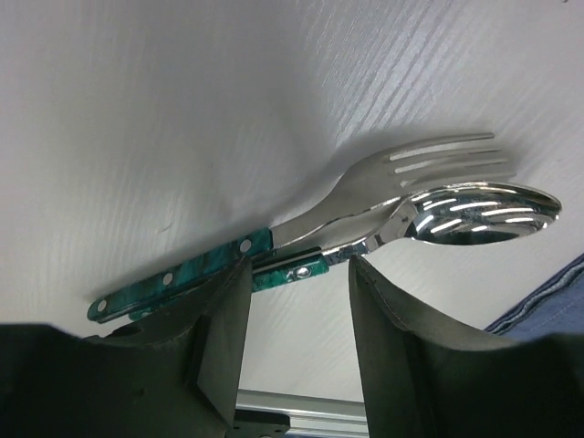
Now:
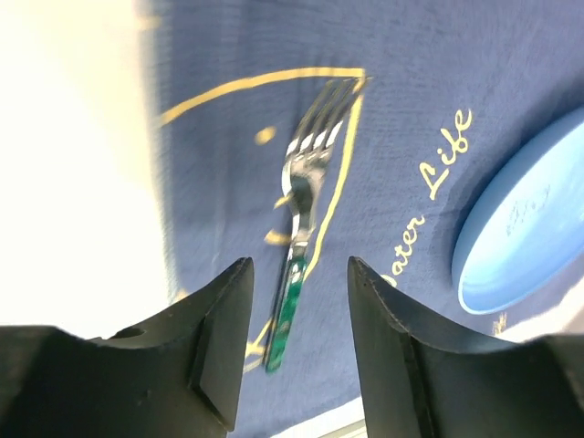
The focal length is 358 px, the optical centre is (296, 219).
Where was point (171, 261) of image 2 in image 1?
out of view
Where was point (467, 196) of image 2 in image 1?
out of view
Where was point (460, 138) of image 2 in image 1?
out of view
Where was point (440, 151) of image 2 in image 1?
out of view
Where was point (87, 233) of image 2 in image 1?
out of view
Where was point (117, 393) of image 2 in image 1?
on the gripper
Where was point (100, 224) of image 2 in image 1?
out of view
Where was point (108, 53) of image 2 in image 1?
out of view
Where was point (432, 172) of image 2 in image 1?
out of view
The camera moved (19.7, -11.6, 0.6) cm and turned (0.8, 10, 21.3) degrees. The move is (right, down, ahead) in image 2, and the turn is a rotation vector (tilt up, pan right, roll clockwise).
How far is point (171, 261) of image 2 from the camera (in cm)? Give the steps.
Same point in image 1: out of view, so can't triangulate
Depth by eye ≈ 16.9 cm
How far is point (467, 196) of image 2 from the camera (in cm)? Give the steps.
Same point in image 1: out of view, so can't triangulate
Depth by eye ≈ 24.7 cm
